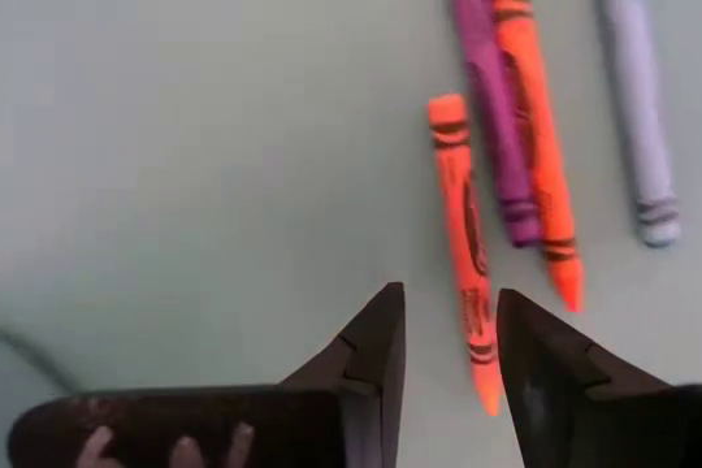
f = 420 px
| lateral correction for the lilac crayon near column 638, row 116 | right |
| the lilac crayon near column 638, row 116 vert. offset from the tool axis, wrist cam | up by 4.8 cm |
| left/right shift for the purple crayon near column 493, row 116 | right by 0.7 cm |
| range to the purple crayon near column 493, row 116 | 9.0 cm |
